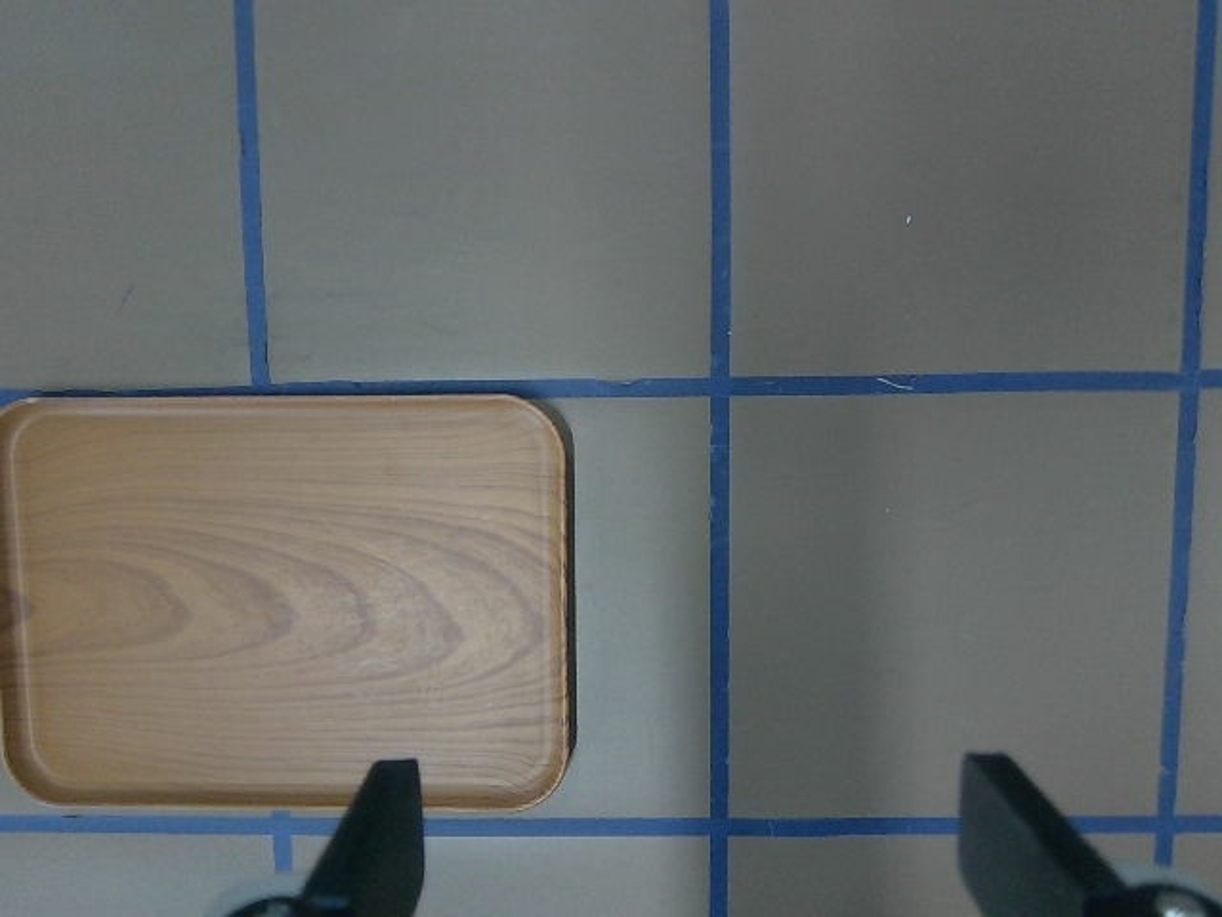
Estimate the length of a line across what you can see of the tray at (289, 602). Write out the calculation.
Physical size ≈ 22.5 cm
Edge pixels: (288, 400), (288, 807)
Apparent size = 807 - 400 = 407 px
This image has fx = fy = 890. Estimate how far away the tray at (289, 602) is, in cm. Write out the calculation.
Depth = focal length × physical size / apparent size = 890 × 22.5 / 407 = 49.2 cm
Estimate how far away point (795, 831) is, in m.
0.486
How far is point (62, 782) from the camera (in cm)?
49.3
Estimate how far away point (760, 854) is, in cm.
48.8
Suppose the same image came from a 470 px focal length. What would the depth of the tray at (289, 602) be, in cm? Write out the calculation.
Depth = focal length × physical size / apparent size = 470 × 22.5 / 407 = 26.0 cm
